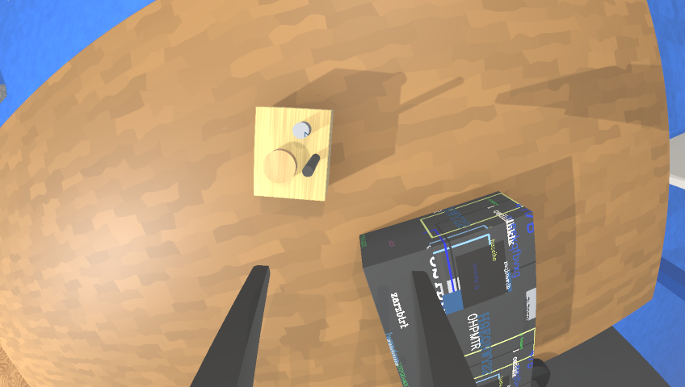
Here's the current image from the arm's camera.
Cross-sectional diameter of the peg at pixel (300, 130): 1 centimetre
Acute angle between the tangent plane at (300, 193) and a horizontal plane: 0 degrees
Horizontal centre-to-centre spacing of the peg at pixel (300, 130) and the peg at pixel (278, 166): 3 centimetres
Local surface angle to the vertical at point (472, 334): 90 degrees
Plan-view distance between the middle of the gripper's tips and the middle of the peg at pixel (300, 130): 7 centimetres
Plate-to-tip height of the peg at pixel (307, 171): 5 centimetres
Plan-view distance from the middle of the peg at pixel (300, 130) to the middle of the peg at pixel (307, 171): 2 centimetres
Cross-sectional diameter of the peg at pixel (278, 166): 2 centimetres
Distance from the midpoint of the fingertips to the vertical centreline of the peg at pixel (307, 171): 4 centimetres
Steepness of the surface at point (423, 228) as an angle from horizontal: 90 degrees
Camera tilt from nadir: 15 degrees
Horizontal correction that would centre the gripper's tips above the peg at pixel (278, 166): 6 centimetres
